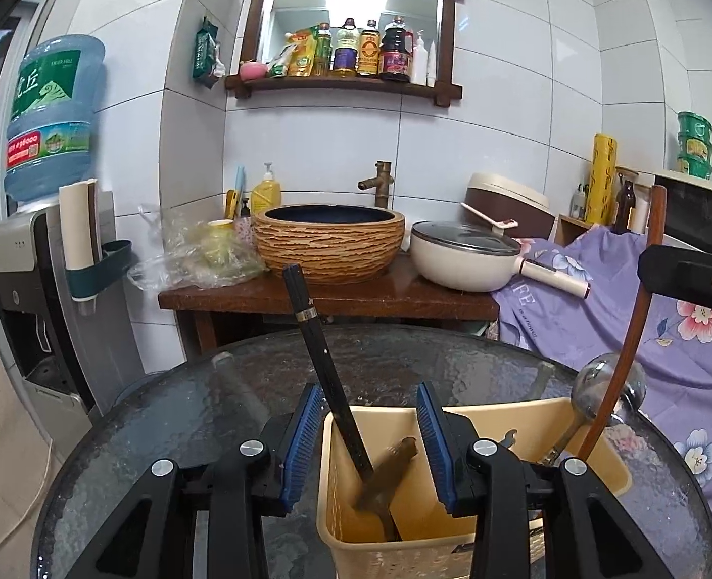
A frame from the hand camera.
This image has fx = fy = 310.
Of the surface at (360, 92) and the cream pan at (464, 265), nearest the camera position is the cream pan at (464, 265).
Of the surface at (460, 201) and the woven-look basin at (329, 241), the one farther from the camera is the surface at (460, 201).
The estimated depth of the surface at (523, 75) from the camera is 83.0 cm.
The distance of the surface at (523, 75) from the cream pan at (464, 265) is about 87.1 cm.
